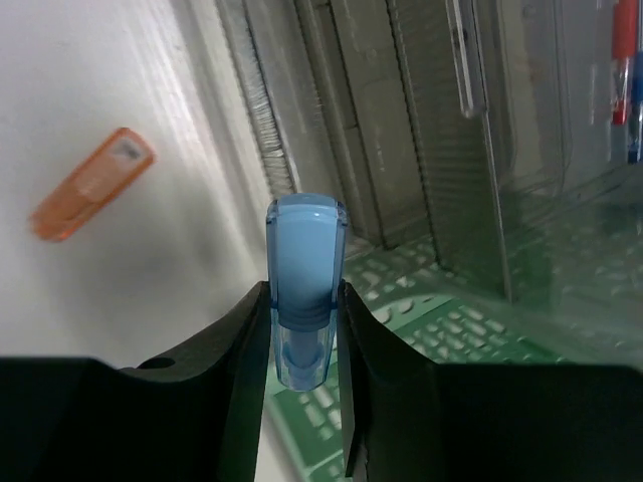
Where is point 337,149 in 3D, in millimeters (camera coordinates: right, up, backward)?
(11, 71, -285)

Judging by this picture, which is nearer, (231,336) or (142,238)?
(231,336)

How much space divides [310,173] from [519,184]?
5.72 inches

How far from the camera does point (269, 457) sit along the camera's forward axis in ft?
1.104

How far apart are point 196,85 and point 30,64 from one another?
90 mm

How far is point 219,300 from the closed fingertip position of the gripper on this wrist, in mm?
159

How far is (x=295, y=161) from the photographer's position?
290mm

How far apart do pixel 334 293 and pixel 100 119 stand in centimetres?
19.6

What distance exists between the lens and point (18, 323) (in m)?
0.246

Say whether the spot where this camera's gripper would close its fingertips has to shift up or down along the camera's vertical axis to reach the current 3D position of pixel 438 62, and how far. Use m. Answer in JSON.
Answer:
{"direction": "up", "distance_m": 0.091}

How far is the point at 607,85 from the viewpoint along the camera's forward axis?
0.766 ft

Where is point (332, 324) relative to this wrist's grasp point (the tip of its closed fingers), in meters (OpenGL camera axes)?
(0.010, -0.012, 0.003)

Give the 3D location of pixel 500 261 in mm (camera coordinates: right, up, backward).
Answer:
(80, -7, -175)

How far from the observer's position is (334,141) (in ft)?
0.938

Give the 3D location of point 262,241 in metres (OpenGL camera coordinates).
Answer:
(-0.044, 0.004, -0.294)

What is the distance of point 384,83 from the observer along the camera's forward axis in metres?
0.294

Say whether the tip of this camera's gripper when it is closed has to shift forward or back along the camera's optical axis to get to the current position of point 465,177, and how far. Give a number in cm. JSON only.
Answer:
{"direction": "forward", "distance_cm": 2.3}

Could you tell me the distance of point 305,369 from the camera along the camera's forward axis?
151mm

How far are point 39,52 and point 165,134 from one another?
77mm

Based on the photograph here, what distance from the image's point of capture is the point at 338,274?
0.136 meters

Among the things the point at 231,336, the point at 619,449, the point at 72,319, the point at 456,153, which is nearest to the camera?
the point at 619,449

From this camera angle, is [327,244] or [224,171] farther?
[224,171]

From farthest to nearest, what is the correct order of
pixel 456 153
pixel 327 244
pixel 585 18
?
pixel 585 18 > pixel 456 153 > pixel 327 244

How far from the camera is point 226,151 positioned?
0.270m

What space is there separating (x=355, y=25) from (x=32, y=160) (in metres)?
0.225

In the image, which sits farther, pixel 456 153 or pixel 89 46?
pixel 89 46

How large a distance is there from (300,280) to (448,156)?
0.307ft
